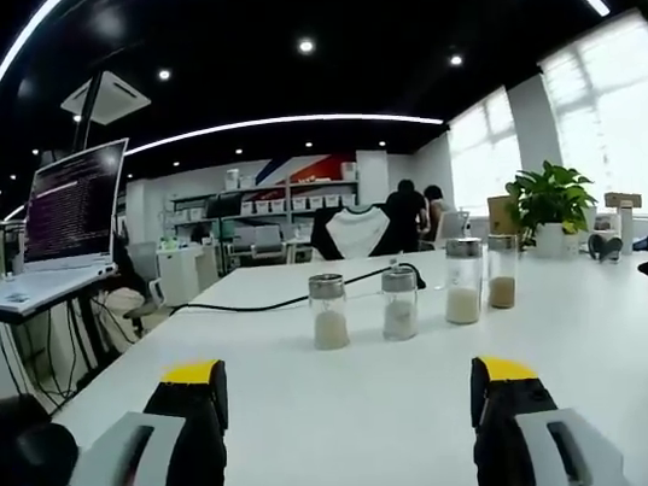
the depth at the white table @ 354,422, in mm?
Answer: 164
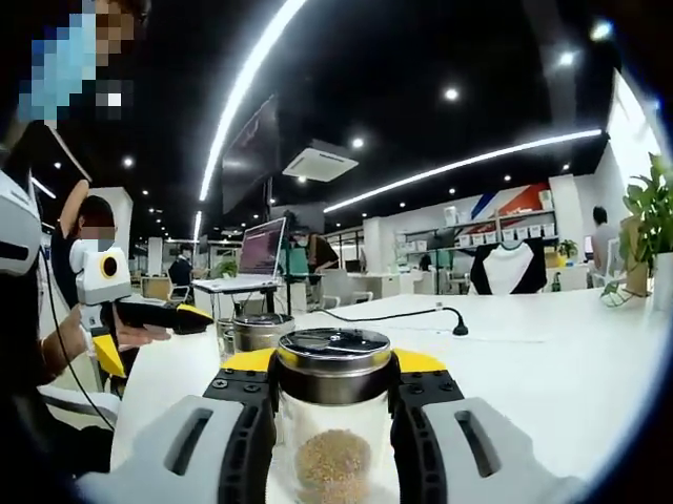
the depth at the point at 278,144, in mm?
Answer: 684
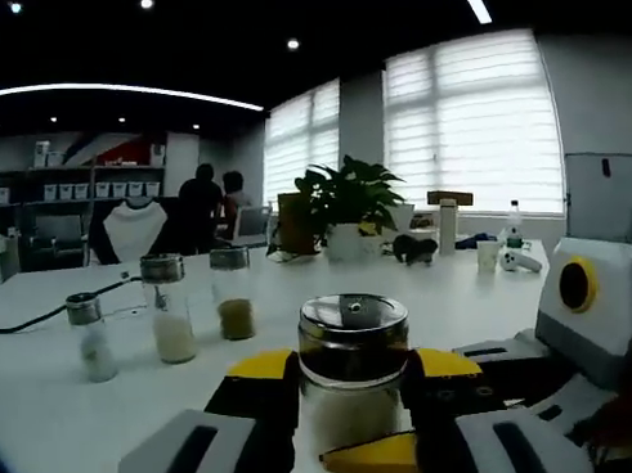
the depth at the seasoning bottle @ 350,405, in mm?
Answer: 85
